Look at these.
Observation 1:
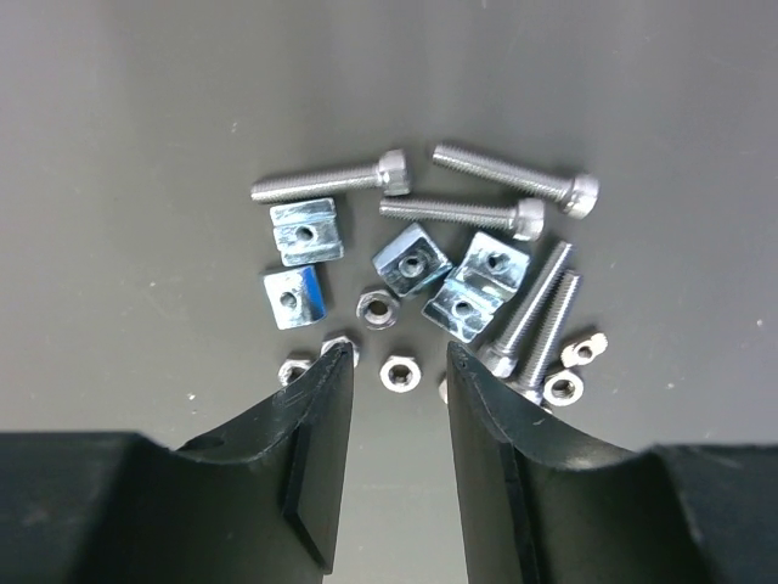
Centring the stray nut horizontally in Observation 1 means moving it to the left.
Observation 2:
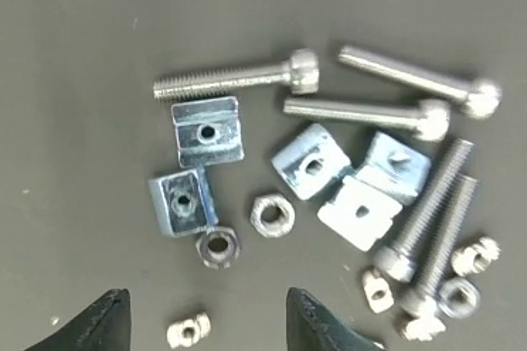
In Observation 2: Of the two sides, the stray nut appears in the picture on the left.
